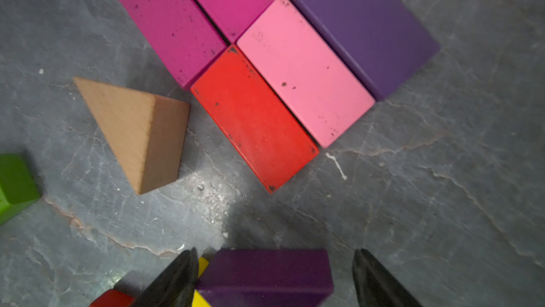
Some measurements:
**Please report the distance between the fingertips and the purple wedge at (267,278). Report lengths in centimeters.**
I estimate 0.8 cm.

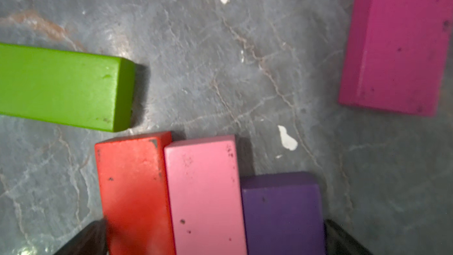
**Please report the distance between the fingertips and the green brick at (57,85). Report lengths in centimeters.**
I estimate 8.8 cm.

